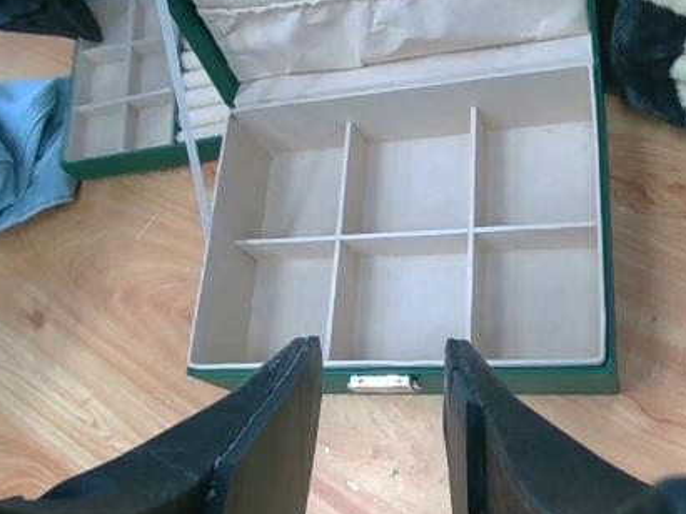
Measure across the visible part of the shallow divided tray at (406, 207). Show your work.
Physical size ≈ 22.8 cm
Edges: (214, 219), (600, 216)
Size in pixels = √((600 - 214)² + (219 - 216)²) = 386 px
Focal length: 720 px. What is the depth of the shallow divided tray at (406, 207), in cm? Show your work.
Depth = focal length · physical size / size in pixels = 720 · 22.8 / 386 = 42.5 cm
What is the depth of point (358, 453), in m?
0.414
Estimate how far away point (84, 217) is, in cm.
53.9
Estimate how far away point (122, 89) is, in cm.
56.1
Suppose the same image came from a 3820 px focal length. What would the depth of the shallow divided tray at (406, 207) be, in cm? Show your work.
Depth = focal length · physical size / size in pixels = 3820 · 22.8 / 386 = 225.6 cm
